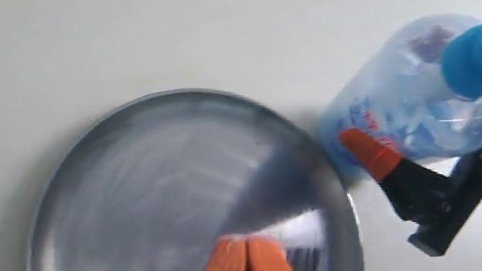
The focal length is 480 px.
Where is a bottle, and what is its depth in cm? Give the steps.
Pixel: (437, 94)
Edge pixels: (426, 16), (465, 153)
Span in the image = sqrt((465 - 426)**2 + (153 - 16)**2) = 142 px
Actual span ~ 8.5 cm
Depth = focal length * actual span / span in the image = 480 * 8.5 / 142 = 28.7 cm
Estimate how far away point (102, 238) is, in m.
0.356
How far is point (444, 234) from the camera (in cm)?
29.8
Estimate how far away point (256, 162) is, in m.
0.419
